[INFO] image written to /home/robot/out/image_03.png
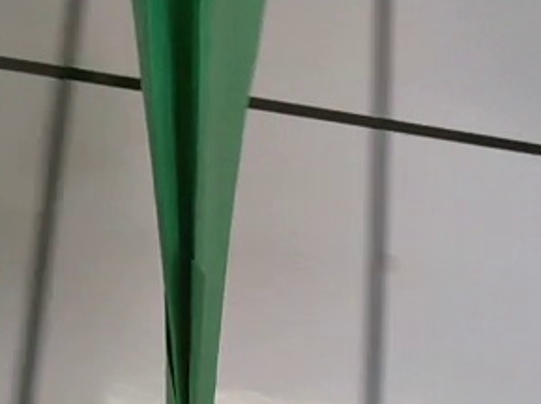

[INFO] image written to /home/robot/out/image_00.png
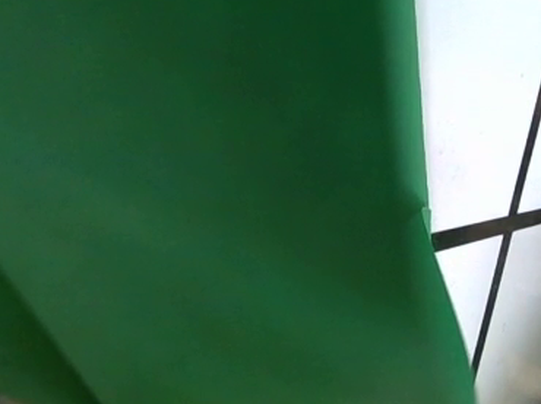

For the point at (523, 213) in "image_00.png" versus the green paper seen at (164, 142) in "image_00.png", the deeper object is the point at (523, 213) in "image_00.png".
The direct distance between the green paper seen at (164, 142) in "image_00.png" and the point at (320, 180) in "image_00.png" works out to 0.02 m.
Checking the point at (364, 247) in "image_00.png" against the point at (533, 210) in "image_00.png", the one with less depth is the point at (364, 247) in "image_00.png".
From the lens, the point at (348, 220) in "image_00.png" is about 0.08 m away.
